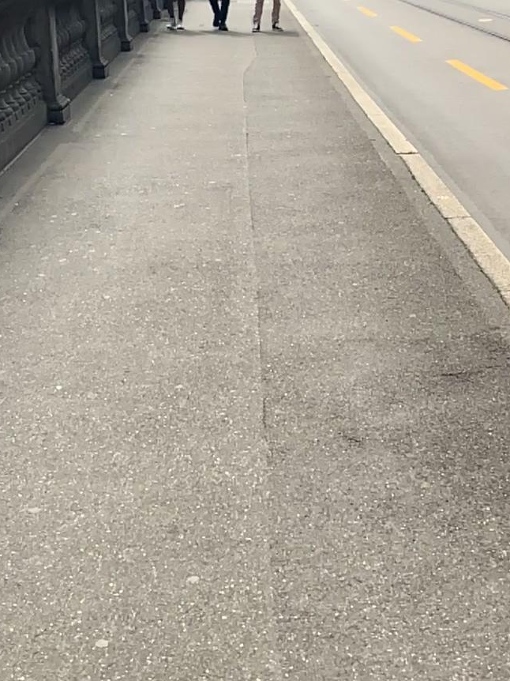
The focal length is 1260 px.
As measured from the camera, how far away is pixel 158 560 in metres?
3.00

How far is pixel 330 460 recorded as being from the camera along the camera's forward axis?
355cm

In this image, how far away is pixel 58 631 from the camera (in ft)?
8.90

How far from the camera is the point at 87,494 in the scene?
3332 mm

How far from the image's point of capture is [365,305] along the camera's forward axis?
483 centimetres

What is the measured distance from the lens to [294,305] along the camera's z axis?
4.82 meters

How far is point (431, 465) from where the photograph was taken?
11.5 ft

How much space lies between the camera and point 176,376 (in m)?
4.14

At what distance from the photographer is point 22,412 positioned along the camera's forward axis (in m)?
3.85
